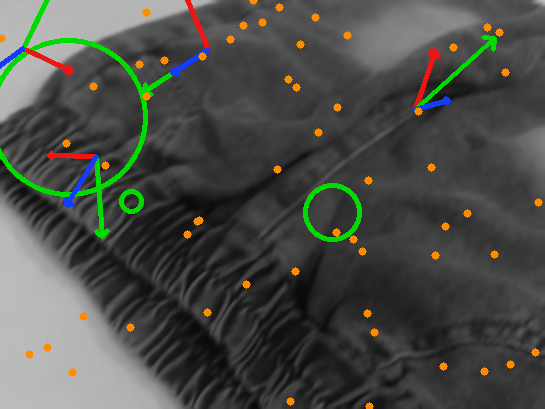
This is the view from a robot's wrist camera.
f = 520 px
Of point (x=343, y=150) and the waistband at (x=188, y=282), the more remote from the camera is point (x=343, y=150).
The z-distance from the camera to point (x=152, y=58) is 326 mm.
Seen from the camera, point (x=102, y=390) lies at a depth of 211 mm.
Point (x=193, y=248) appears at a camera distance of 242 mm.
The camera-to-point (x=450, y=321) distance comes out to 242 mm.
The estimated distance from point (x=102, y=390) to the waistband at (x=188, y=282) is 55 mm.
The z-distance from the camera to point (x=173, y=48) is 336 mm.
